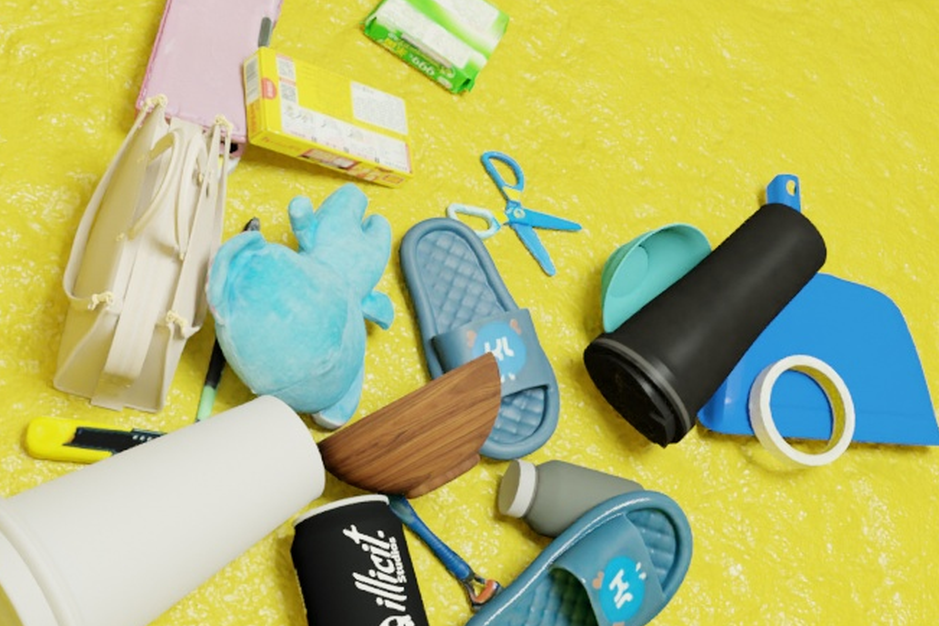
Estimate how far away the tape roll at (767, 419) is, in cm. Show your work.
Opposite edges: (802, 354), (802, 467)
Real size across the view ≈ 9.5 cm
Size in pixels = 467 - 354 = 113 px
Focal length ≈ 1320 px
Distance = focal length × real size / size in pixels = 1320 × 9.5 / 113 = 111.0 cm
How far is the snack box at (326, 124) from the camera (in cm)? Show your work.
Opposite edges: (243, 90), (408, 143)
Real size across the view ≈ 13.9 cm
Size in pixels = √((408 - 243)² + (143 - 90)²) = 173 px
Distance = focal length × real size / size in pixels = 1320 × 13.9 / 173 = 106.1 cm
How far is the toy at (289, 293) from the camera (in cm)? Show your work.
Opposite edges: (335, 190), (335, 429)
Real size across the view ≈ 17.6 cm
Size in pixels = 429 - 190 = 239 px
Distance = focal length × real size / size in pixels = 1320 × 17.6 / 239 = 97.2 cm
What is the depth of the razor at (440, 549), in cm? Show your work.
Opposite edges: (396, 495), (485, 604)
Real size across the view ≈ 10.5 cm
Size in pixels = √((485 - 396)² + (604 - 495)²) = 141 px
Distance = focal length × real size / size in pixels = 1320 × 10.5 / 141 = 98.3 cm
